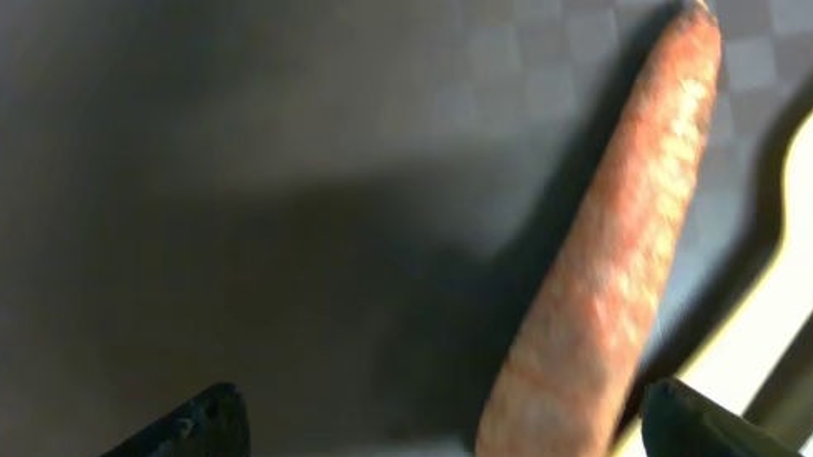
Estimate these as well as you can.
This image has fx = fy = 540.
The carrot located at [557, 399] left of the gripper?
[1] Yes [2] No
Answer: 2
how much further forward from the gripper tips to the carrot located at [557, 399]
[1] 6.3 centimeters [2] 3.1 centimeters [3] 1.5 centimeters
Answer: 3
